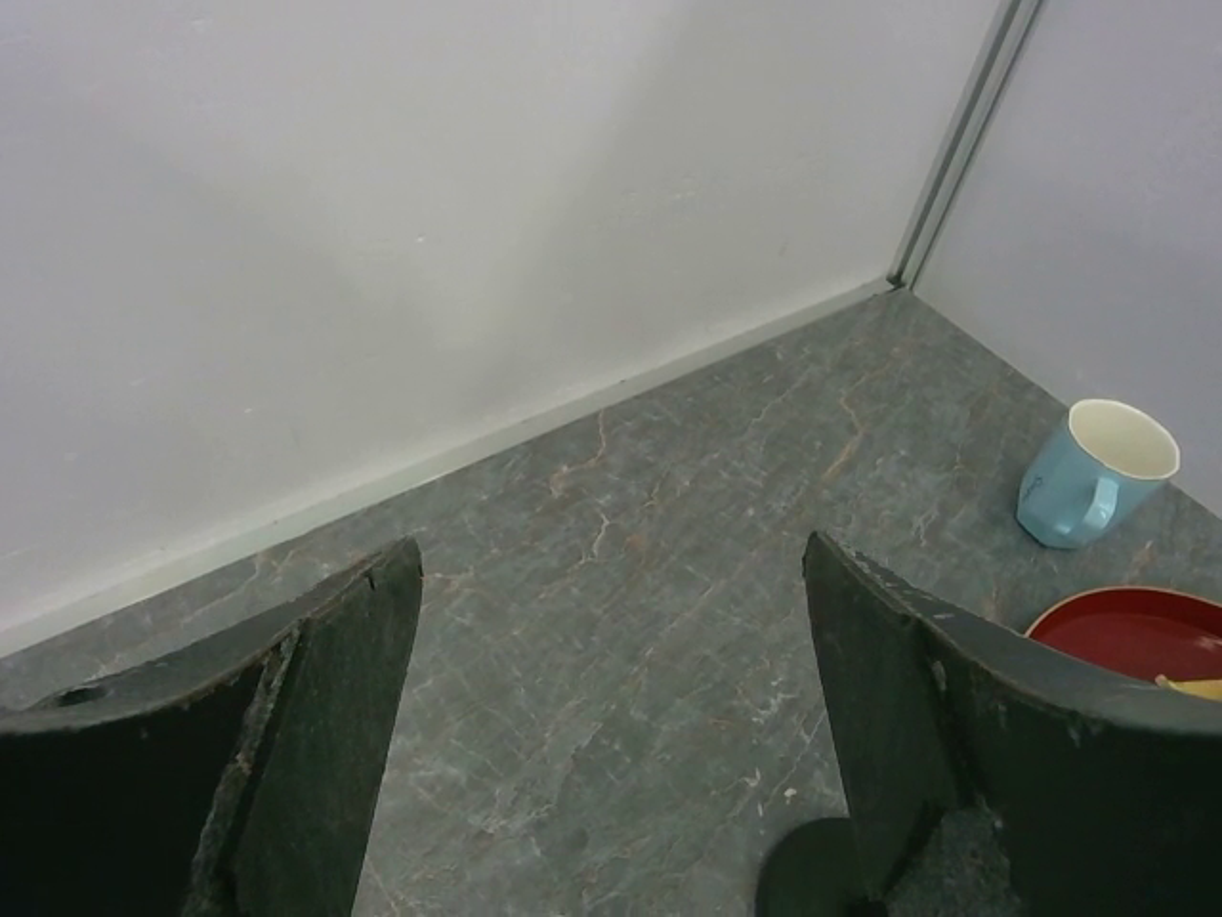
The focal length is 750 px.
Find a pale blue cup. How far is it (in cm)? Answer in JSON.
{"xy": [1110, 453], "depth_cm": 58.5}
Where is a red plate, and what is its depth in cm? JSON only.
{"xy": [1138, 631], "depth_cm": 58.0}
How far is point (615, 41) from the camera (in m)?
0.493
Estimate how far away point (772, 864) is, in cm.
44.6
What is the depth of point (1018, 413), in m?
0.738
